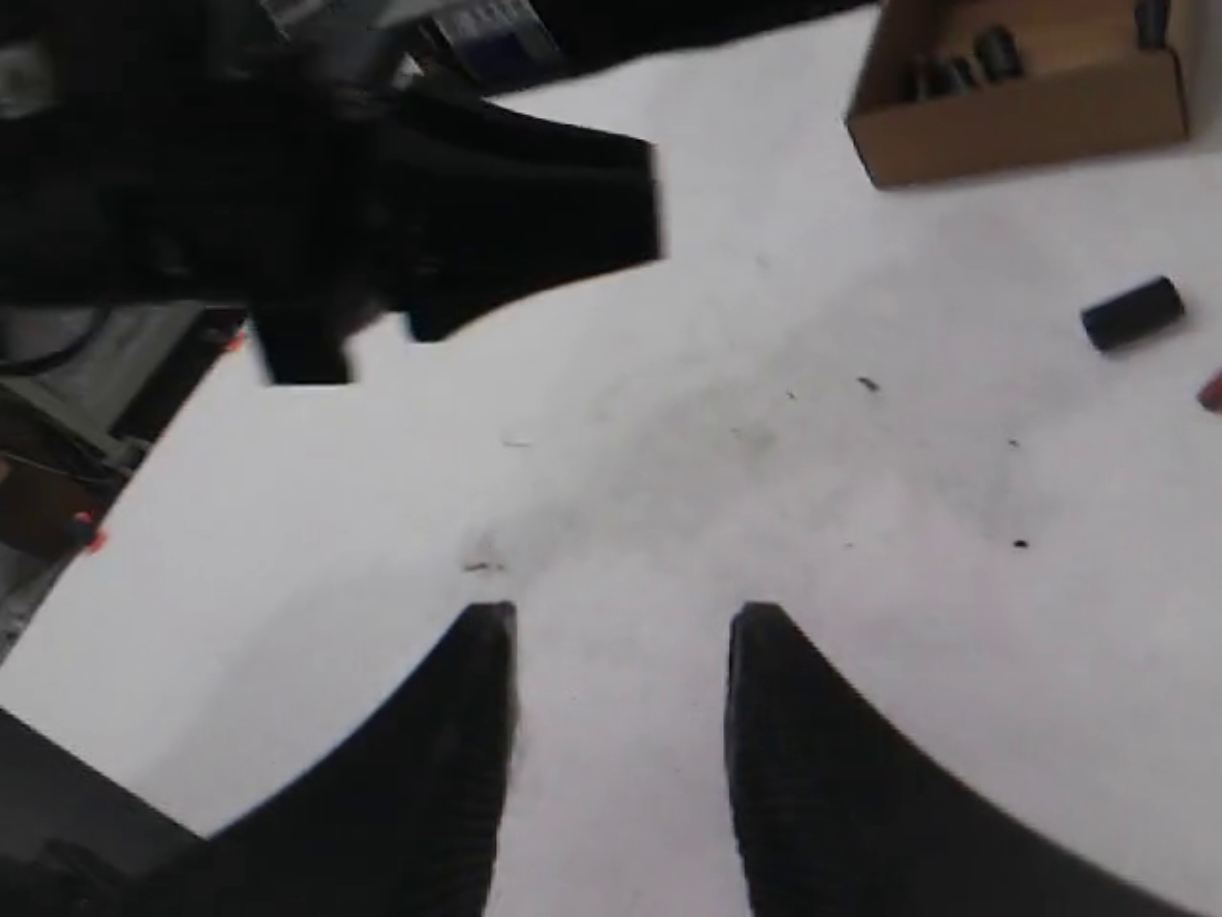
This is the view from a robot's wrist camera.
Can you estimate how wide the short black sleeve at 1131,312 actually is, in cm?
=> That'd be about 2.0 centimeters.
